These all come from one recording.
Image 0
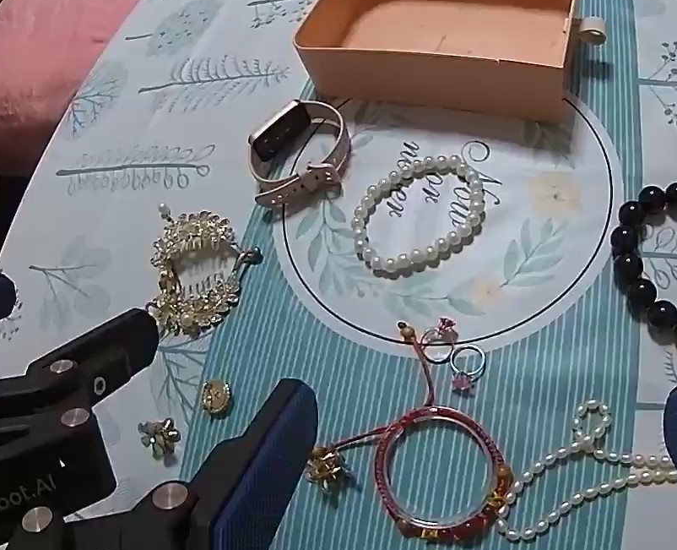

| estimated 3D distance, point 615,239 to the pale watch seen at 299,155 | 20cm |
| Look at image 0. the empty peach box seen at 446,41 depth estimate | 34cm |
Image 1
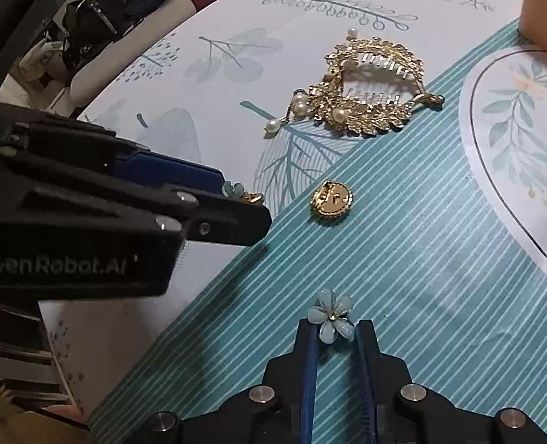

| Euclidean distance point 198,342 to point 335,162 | 11cm |
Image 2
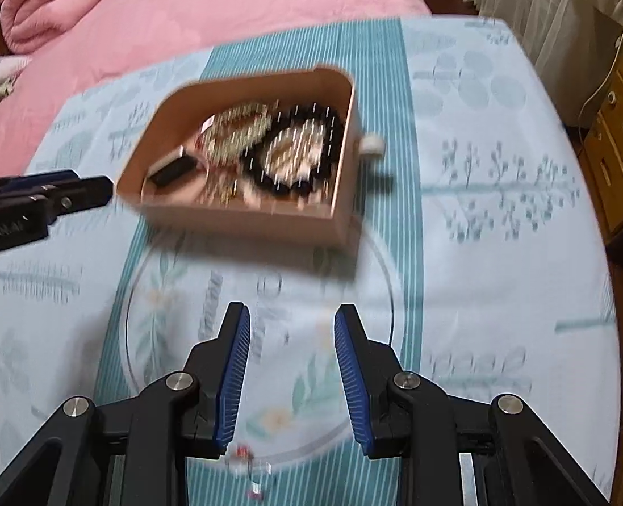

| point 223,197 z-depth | 26cm |
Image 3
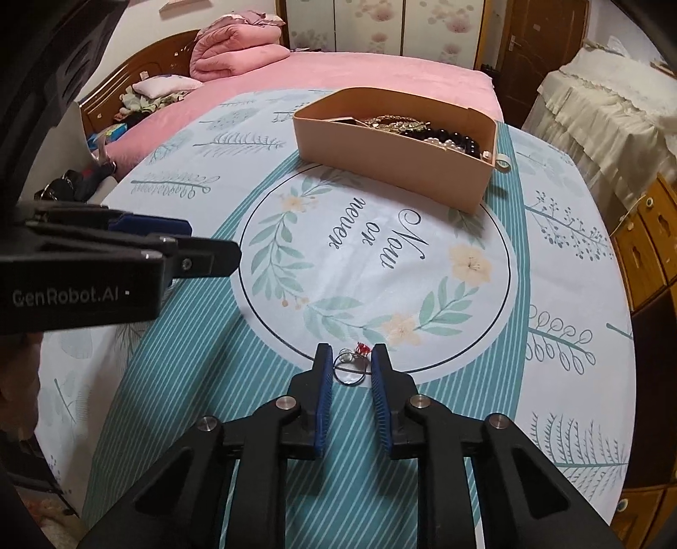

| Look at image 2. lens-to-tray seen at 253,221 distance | 22cm |
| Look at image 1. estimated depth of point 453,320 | 11cm |
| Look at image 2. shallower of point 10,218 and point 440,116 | point 10,218 |
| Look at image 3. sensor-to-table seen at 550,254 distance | 17cm |
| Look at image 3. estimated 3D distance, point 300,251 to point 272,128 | 22cm |
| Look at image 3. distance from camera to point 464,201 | 18cm |
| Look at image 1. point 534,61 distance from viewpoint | 15cm |
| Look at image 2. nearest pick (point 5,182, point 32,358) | point 5,182 |
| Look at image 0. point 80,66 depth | 80cm |
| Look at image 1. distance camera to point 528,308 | 10cm |
